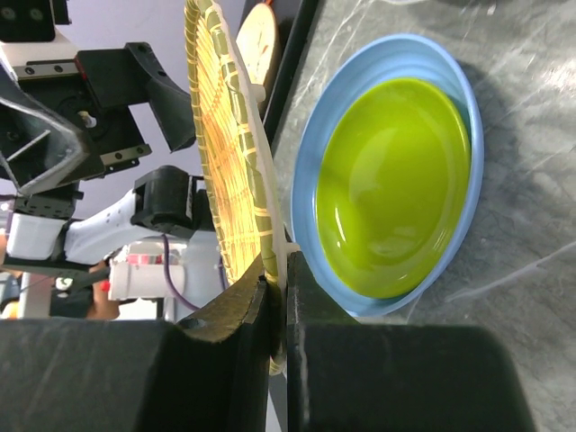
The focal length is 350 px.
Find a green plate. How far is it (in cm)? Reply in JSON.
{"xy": [392, 180], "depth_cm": 25.1}
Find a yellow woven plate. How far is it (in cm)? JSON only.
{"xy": [219, 103], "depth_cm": 19.7}
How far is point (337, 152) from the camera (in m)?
0.30
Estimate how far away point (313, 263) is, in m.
0.31
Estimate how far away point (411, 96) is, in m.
0.23
